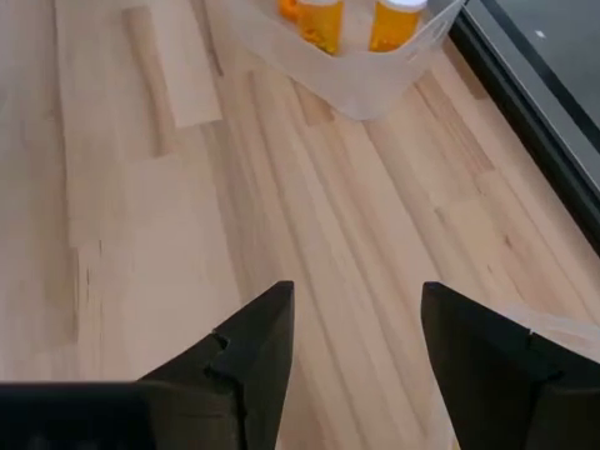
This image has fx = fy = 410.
**Question:** Is distance camera to the spot at (x=229, y=386) smaller than 100 millimeters? Format: JSON
**Answer:** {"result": true}

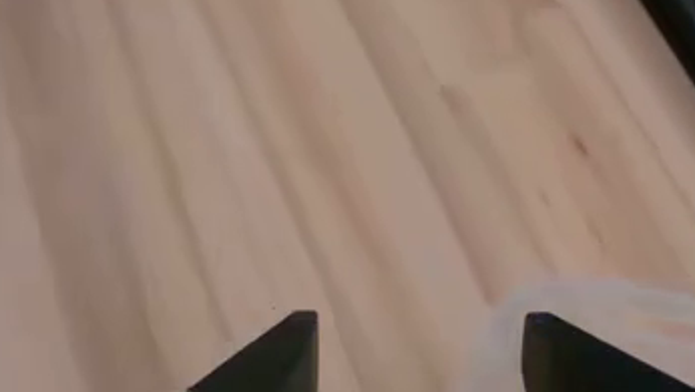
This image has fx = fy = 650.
**Question:** Is distance camera to the spot at (x=169, y=91) smaller than 600 millimeters? Format: JSON
**Answer:** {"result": true}

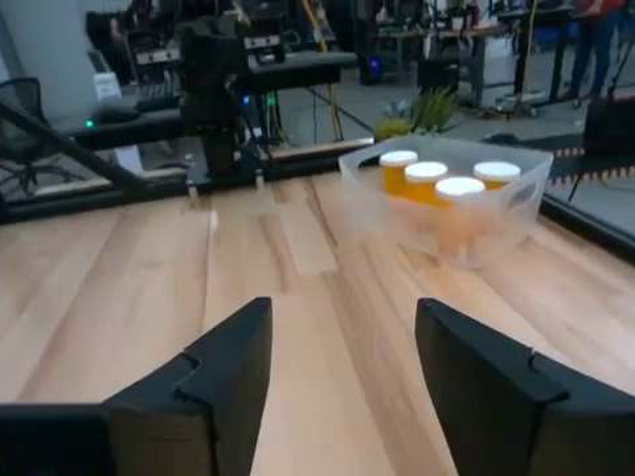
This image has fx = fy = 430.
**Question:** Is distance camera to the spot at (x=253, y=62) smaller than 900 millimeters? Format: JSON
**Answer:** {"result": true}

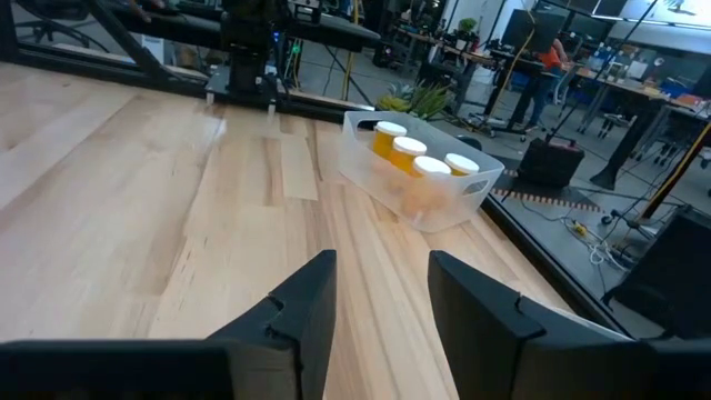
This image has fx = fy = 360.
**Question:** Is distance camera to the spot at (x=674, y=68) smaller than 9000 millimeters? Format: JSON
**Answer:** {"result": true}

